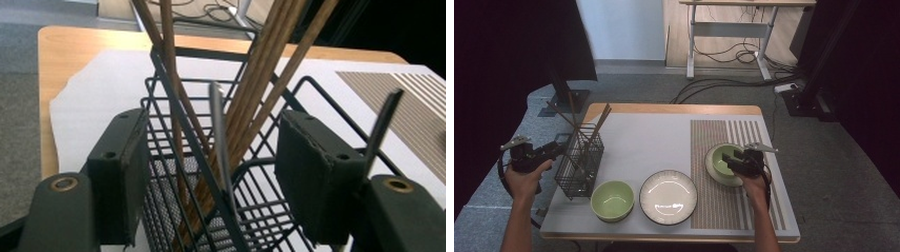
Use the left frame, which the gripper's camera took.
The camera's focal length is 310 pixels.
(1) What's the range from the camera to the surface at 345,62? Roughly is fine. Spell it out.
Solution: six hundred five millimetres
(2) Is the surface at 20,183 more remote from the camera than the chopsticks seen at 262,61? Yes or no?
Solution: yes
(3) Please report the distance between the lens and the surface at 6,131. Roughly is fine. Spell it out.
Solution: nine hundred sixty-six millimetres
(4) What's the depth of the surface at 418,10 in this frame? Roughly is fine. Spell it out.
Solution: one thousand five hundred thirty-three millimetres
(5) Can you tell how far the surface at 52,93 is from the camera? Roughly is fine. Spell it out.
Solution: three hundred twenty-six millimetres
